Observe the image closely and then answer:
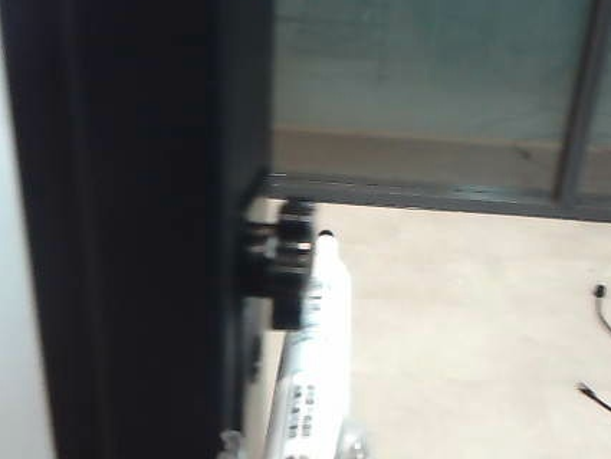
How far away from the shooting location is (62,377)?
107mm

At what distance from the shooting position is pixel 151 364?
0.324ft

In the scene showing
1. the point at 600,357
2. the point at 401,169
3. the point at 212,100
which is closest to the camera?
the point at 212,100

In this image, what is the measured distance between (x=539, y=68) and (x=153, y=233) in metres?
2.051

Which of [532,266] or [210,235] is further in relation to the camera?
[532,266]

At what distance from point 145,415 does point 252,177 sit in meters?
0.040

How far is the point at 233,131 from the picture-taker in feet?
0.279

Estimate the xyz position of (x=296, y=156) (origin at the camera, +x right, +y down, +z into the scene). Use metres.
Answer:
(-0.028, -0.242, 2.149)

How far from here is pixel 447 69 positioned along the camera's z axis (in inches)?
77.47

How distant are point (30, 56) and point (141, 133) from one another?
18 millimetres

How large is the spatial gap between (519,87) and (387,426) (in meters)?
1.180

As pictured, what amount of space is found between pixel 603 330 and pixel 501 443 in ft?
1.742

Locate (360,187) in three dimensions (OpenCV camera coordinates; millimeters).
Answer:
(184, -141, 2195)

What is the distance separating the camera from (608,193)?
211.7 centimetres

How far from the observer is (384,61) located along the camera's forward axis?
1.975 meters

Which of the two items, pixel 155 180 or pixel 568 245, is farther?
pixel 568 245

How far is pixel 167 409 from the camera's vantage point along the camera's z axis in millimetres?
102

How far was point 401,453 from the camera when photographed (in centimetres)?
123.4

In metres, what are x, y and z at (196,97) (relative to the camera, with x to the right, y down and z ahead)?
(-0.013, -0.016, 0.081)

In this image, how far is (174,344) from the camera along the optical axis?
0.096 metres

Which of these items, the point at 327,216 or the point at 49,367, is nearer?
the point at 49,367

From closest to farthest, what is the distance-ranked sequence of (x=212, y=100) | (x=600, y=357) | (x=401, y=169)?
(x=212, y=100)
(x=600, y=357)
(x=401, y=169)

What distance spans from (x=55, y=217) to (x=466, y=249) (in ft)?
6.407
